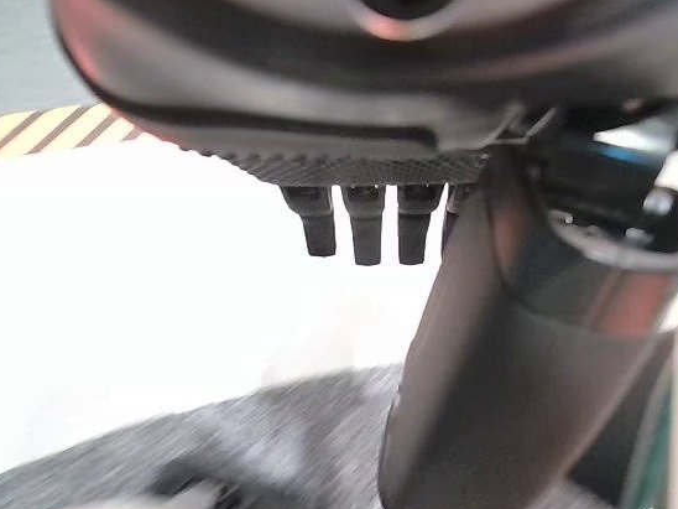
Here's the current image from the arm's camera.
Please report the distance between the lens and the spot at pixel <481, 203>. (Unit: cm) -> Its depth is about 6 centimetres.
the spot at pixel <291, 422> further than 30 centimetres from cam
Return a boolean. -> true
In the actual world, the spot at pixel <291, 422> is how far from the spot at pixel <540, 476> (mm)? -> They're about 418 millimetres apart.
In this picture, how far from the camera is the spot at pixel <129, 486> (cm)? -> Its depth is about 41 centimetres.
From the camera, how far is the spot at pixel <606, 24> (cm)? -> I'd say 4 centimetres.
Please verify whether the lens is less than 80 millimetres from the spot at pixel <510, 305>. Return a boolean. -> true
